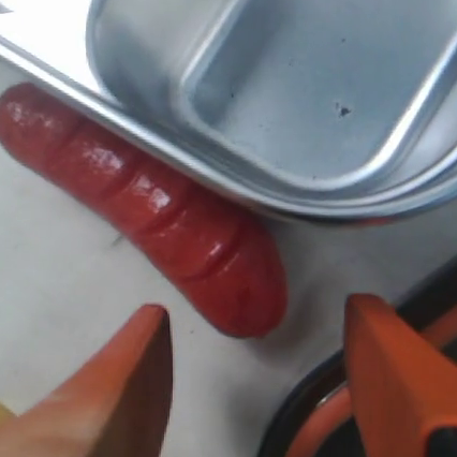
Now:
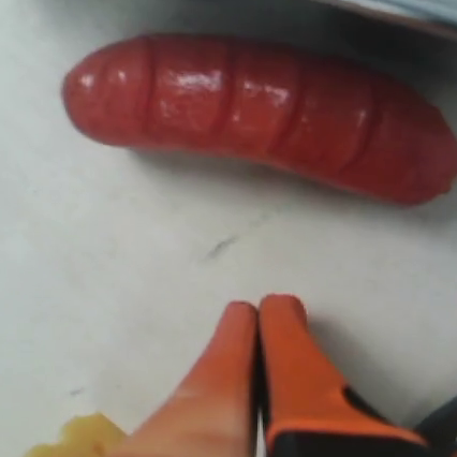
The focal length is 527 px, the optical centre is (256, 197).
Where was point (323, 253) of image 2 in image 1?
hidden
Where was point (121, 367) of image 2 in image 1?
[23, 353]
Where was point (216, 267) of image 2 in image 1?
[118, 254]
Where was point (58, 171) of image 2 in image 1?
out of view
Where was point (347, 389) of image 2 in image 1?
on the gripper
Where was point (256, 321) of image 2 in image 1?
on the gripper
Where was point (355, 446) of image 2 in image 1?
on the gripper
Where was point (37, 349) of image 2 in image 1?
out of view
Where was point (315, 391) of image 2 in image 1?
on the gripper
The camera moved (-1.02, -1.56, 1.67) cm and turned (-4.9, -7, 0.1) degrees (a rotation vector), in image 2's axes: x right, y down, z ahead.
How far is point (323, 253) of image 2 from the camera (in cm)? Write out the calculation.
In image 1: hidden, so can't triangulate
Estimated depth ≈ 13.6 cm
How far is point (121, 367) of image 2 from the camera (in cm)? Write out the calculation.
In image 1: (23, 353)
Lens distortion: small
Corrected for the turn = (23, 353) rotated by (4.9, 7, -0.1) degrees = (100, 300)
Disparity in y = 300 - 367 = -67 px
Pixels from centre = 300 - 197 = 103 px
Depth = (focal length × move down - pixels from centre × move ahead) / disparity = (527 × (-1.56) - 103 × 1.67) / (-67) = (-822.12 - 172.01) / (-67) = -994.13 / (-67) = 14.8 cm
